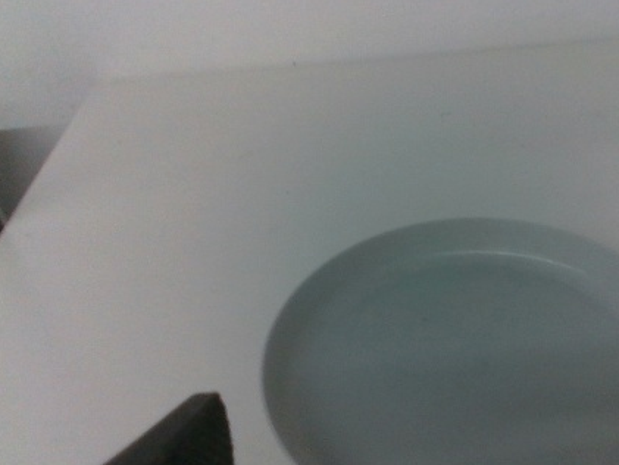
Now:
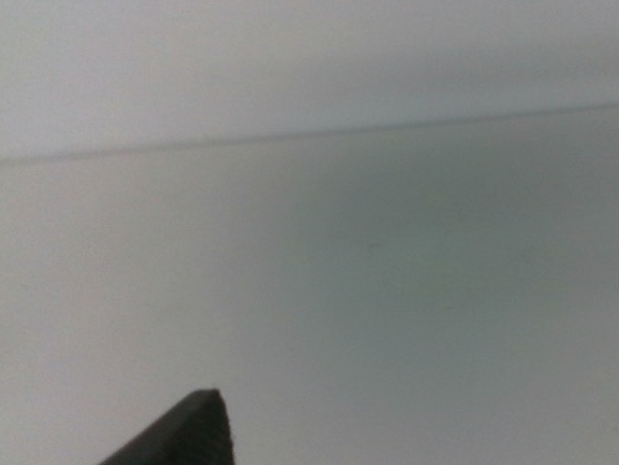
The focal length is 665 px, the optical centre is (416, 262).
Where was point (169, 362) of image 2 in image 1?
[242, 179]
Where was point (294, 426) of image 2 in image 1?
[361, 214]
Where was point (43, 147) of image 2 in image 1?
[146, 67]
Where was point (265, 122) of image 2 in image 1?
[340, 42]
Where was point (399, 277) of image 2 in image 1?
[465, 127]
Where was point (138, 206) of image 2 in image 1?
[224, 98]
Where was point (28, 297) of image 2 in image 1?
[119, 146]
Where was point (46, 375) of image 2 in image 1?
[126, 187]
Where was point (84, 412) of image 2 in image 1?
[158, 207]
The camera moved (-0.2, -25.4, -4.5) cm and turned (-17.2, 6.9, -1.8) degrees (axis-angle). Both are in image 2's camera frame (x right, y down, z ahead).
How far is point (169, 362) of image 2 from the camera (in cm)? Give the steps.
In image 1: (242, 179)
Lens distortion: small
Without the rotation = (242, 179) rotated by (17.2, -6.9, 1.8) degrees = (138, -55)
Parallax in y = -55 − 362 = -417 px
Pixels from centre = -55 − 262 = -317 px
Depth = (focal length × move down − pixels from centre × move ahead) / parallax = (665 × (-25.4) − (-317) × (-4.5)) / (-417) = (-16891 − 1426.5) / (-417) = -18317.5 / (-417) = 43.9 cm
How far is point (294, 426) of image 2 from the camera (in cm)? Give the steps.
In image 1: (361, 214)
Lens distortion: small
Without the rotation = (361, 214) rotated by (17.2, -6.9, 1.8) degrees = (277, -4)
Parallax in y = -4 − 426 = -430 px
Pixels from centre = -4 − 262 = -266 px
Depth = (focal length × move down − pixels from centre × move ahead) / parallax = (665 × (-25.4) − (-266) × (-4.5)) / (-430) = (-16891 − 1197) / (-430) = -18088 / (-430) = 42.1 cm
